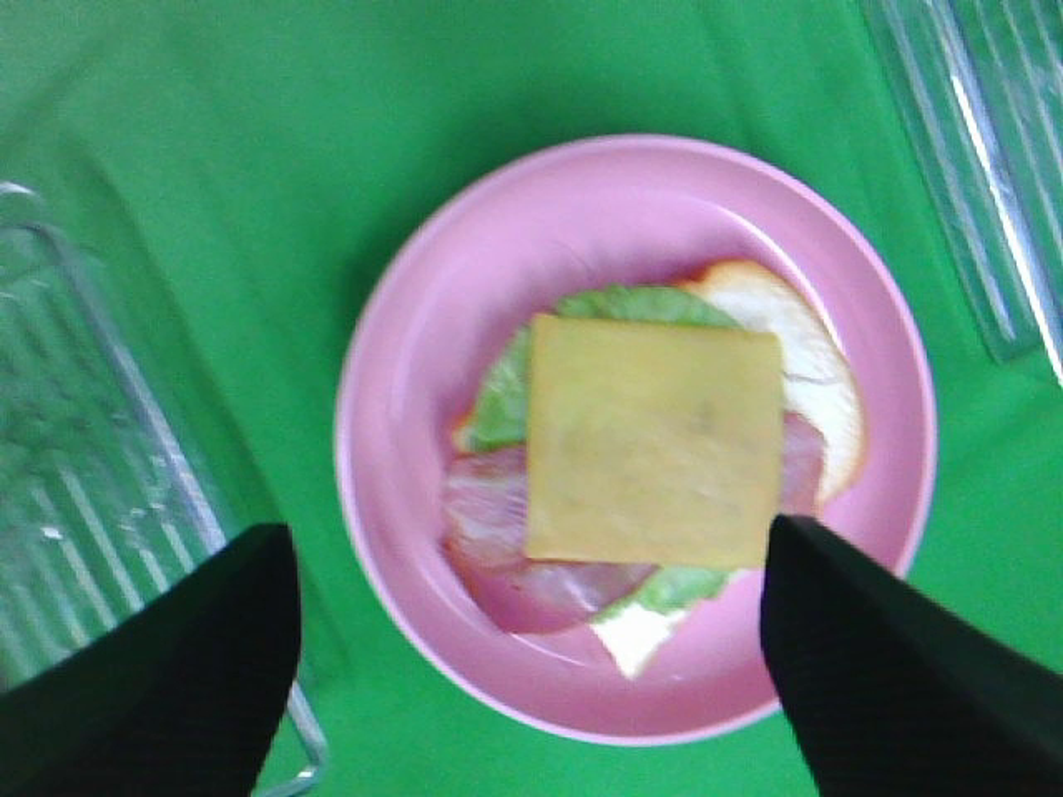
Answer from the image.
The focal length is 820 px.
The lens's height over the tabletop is 303 millimeters.
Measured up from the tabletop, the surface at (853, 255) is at 29 millimeters.
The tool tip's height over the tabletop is 186 millimeters.
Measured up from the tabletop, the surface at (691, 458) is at 33 millimeters.
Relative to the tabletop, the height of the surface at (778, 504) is 29 millimeters.
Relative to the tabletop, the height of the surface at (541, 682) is 20 millimeters.
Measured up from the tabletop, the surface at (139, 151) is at 0 millimeters.
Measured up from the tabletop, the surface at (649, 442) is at 32 millimeters.
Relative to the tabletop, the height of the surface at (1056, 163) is 0 millimeters.
